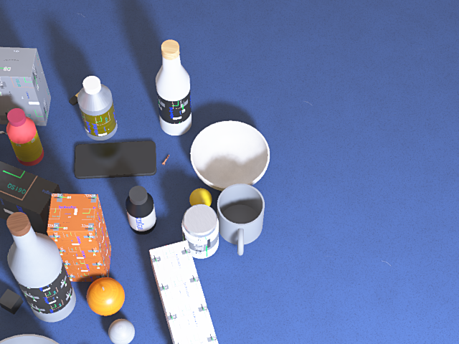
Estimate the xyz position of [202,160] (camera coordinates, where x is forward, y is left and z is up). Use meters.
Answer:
(1.578, 0.049, 0.022)

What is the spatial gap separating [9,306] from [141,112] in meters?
0.448

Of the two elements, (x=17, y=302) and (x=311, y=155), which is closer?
(x=17, y=302)

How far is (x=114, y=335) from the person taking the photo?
4.548 ft

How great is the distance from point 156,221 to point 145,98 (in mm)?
268

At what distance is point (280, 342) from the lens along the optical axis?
142.2 cm

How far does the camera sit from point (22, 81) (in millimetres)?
1503

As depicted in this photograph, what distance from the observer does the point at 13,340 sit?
1.329m

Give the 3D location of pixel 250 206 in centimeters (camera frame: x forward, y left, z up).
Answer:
(154.1, -3.8, -6.2)

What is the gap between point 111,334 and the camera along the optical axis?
1.390m

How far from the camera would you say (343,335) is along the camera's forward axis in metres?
1.430

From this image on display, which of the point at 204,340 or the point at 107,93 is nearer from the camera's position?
the point at 204,340

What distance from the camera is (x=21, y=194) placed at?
4.751 feet

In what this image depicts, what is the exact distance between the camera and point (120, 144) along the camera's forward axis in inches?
62.97

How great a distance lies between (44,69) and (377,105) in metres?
0.656

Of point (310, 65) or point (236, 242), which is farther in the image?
point (310, 65)

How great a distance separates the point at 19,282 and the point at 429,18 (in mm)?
990
